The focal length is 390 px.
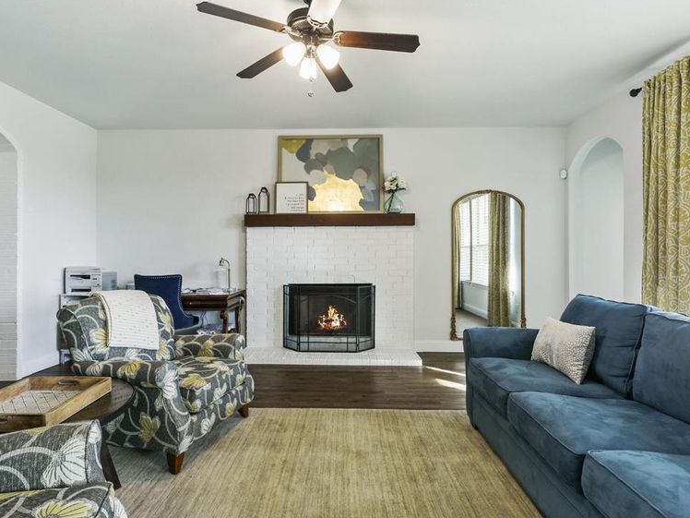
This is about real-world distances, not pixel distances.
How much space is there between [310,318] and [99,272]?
2346mm

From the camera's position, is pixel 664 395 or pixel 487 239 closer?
pixel 664 395

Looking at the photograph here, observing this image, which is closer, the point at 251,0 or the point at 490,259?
the point at 251,0

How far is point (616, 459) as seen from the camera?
128 cm

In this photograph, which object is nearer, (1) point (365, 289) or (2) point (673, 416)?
(2) point (673, 416)

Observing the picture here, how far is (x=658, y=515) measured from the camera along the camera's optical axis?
105 centimetres

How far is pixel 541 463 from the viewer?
1674 mm

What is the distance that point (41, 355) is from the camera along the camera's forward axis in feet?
12.6

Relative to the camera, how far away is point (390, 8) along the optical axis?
92.0 inches

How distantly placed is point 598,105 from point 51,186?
5663 mm

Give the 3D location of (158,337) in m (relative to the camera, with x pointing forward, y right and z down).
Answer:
(2.52, -1.21, 0.51)

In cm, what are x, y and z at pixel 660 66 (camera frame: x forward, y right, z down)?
(315, 251, -154)

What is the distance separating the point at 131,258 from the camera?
4714 mm

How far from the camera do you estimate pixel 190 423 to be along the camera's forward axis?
2.08 m

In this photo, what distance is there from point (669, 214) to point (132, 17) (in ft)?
12.9

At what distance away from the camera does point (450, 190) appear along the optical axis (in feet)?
15.4

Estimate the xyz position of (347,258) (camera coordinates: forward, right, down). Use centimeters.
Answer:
(467, 3, -1)

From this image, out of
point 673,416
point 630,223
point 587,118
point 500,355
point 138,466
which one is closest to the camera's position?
point 673,416

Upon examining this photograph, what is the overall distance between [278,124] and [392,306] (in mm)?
2511

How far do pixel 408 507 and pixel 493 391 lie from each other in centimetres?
74

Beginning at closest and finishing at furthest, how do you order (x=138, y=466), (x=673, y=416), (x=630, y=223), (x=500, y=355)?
(x=673, y=416) < (x=138, y=466) < (x=500, y=355) < (x=630, y=223)

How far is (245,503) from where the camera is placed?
1.80 meters

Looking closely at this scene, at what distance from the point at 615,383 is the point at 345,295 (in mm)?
2914
